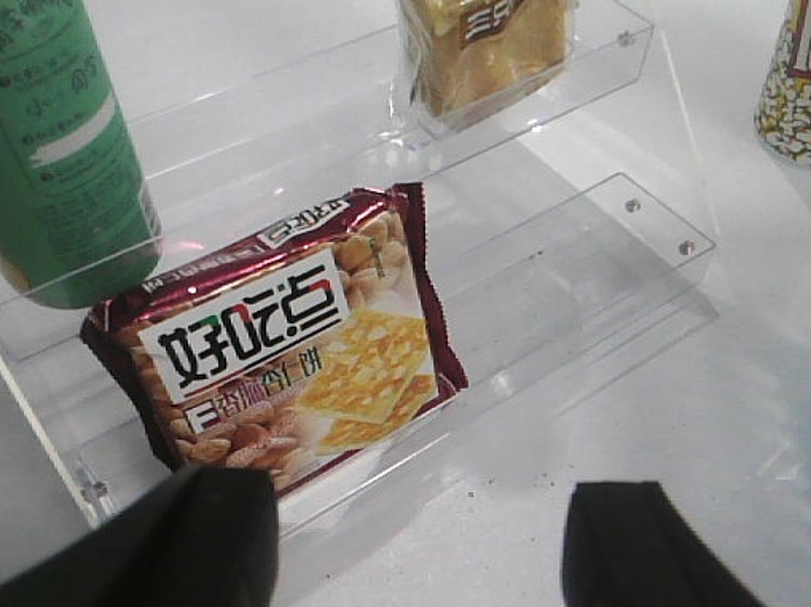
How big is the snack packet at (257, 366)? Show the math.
True size ≈ 13.6 cm
Endpoints: (142, 419), (432, 288)
Size in the image = √((432 − 142)² + (419 − 288)²) = 318 px
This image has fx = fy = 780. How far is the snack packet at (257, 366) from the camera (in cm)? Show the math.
Distance from the camera = focal length × true size / size in the image = 780 × 13.6 / 318 = 33.4 cm
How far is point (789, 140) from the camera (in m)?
0.53
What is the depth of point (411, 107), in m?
0.38
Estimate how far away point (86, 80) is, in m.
0.26
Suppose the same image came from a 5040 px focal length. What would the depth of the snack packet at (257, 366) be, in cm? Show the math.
Distance from the camera = focal length × true size / size in the image = 5040 × 13.6 / 318 = 215.5 cm
